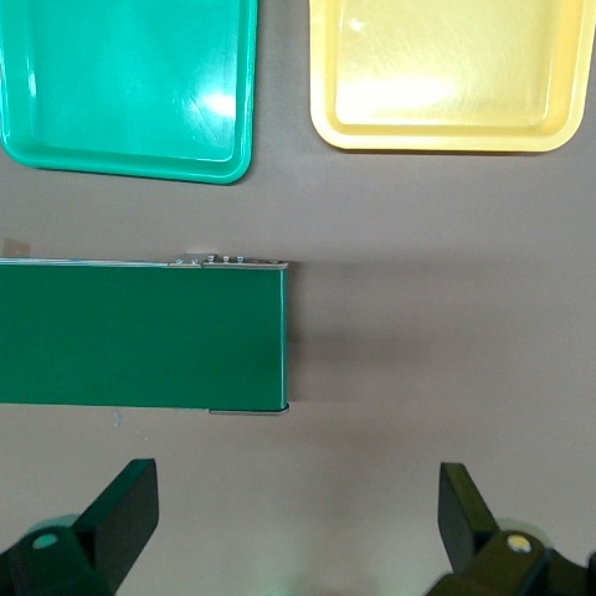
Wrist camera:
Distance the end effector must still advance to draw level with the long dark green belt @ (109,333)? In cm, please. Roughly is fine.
32 cm in the pointing direction.

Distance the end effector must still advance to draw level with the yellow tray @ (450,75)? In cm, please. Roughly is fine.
34 cm in the pointing direction.

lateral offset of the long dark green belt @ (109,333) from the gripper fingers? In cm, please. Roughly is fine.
Something like 21 cm to the left.

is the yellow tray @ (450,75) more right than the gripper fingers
yes

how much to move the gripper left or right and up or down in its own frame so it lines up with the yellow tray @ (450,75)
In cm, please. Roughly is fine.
It's 13 cm to the right and 25 cm up in the gripper's frame.

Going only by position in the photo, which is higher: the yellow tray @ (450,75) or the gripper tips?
The yellow tray @ (450,75) is higher in the photo.

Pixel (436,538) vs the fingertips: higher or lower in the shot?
In the shot, pixel (436,538) appears lower than the fingertips.

